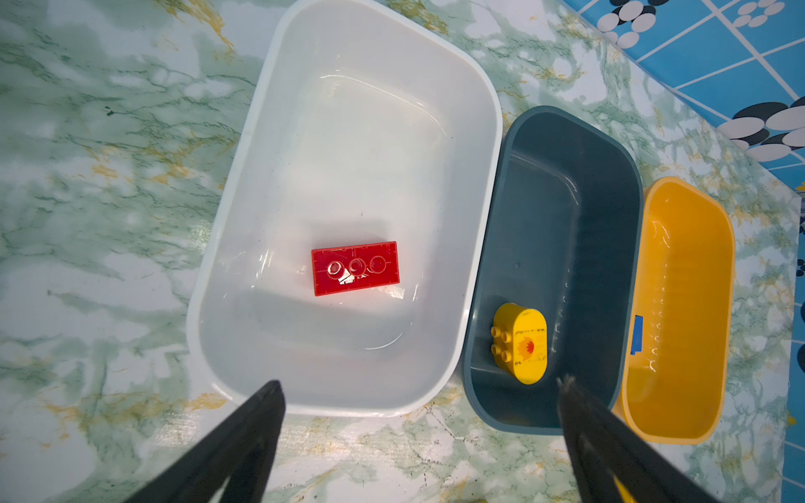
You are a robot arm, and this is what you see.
**Question:** Can you tell me whether the red lego brick at column 348, row 268 or the yellow-orange container at column 669, row 405 is farther from the gripper's fingertips?
**Answer:** the yellow-orange container

**Question:** To reach where the red lego brick at column 348, row 268 sits, must the dark teal container at column 566, row 210 move closer to the camera or farther from the camera?
**Answer:** closer

**Question:** Hey, are your fingertips off to the left of the dark teal container at column 566, row 210?
**Answer:** yes

**Question:** Should the yellow-orange container at column 669, row 405 go down or up in the frame in order to reach the dark teal container at column 566, row 210?
**Answer:** up

